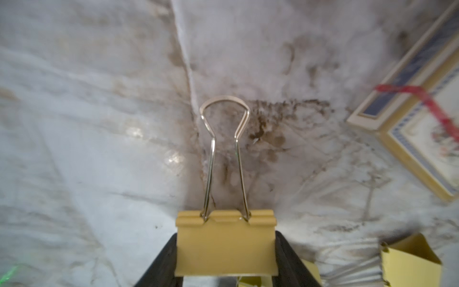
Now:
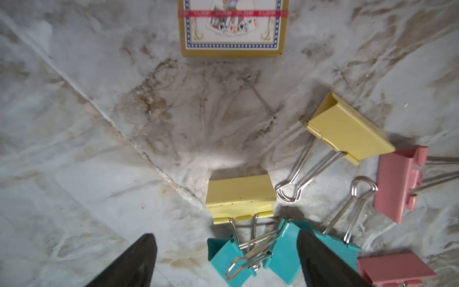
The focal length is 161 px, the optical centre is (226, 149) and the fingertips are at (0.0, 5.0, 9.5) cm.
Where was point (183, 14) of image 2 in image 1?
[421, 97]
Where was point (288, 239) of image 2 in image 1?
out of view
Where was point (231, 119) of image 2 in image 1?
[328, 202]
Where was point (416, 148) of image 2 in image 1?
out of view
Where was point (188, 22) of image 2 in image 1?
[417, 109]
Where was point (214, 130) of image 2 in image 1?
[305, 201]
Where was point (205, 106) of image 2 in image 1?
[317, 175]
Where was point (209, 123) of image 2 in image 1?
[306, 192]
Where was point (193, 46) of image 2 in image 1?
[395, 136]
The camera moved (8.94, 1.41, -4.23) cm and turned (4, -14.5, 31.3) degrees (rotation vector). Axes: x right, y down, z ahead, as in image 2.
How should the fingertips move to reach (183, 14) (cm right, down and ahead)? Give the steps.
Same point in image 1: (421, 97)
Lens distortion: small
Corrected for the turn = (421, 97) rotated by (-4, 14.5, -31.3) degrees = (462, -48)
Disparity in x = 462 - 183 = 279 px
Pixels from centre = 462 - 226 = 236 px
Depth = (focal length * move right - pixels from centre * move ahead) / disparity = (161 * 8.94 - 236 * (-4.23)) / 279 = (1439.34 - (-998.28)) / 279 = 2437.62 / 279 = 8.7 cm
Right of the camera ~ -2.3 cm
Down from the camera ~ -6.8 cm
Offset = (right, down, depth) - fingertips = (-2.3, -6.8, 8.7) - (0.0, 5.0, 9.5) = (-2.3, -11.8, -0.8) cm
Would the fingertips close on that exact spot? no
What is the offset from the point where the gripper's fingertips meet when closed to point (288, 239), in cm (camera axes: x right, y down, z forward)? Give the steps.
Same point in image 1: out of view, so can't triangulate
Depth ~ 13.4 cm
Right of the camera ~ 5.1 cm
Down from the camera ~ 7.0 cm
Offset = (right, down, depth) - fingertips = (5.1, 7.0, 13.4) - (0.0, 5.0, 9.5) = (5.1, 2.0, 3.9) cm
Would the fingertips close on that exact spot? no
